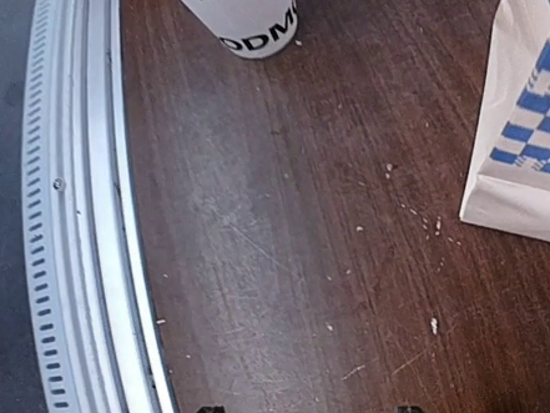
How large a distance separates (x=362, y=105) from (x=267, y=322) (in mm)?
158

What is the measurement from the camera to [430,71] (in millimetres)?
272

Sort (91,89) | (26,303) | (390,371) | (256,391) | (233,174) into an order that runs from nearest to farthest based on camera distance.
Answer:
(390,371) → (256,391) → (233,174) → (26,303) → (91,89)

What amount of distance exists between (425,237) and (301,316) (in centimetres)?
9.2

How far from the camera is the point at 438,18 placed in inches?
10.98

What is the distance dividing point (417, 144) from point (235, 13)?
5.72 inches

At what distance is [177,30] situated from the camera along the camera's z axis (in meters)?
0.346

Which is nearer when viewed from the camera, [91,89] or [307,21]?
[307,21]

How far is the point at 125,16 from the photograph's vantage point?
37.1cm

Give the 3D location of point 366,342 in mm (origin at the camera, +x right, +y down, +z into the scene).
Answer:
(55, 83, 245)

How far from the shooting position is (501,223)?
0.220 metres

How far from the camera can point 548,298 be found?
0.217 meters

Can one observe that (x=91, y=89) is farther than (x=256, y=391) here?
Yes

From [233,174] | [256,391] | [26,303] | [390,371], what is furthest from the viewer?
[26,303]

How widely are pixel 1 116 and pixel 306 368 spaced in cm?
40.2

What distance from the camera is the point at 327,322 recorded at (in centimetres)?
25.4

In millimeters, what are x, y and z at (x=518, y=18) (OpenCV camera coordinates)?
(145, -114, 208)

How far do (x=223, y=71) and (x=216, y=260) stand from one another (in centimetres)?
14.6

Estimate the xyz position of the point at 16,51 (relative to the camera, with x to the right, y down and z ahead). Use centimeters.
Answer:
(-30.8, -18.0, 41.5)

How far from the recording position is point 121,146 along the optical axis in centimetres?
33.2

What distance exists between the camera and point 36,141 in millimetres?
364

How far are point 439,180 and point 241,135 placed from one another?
14.1cm
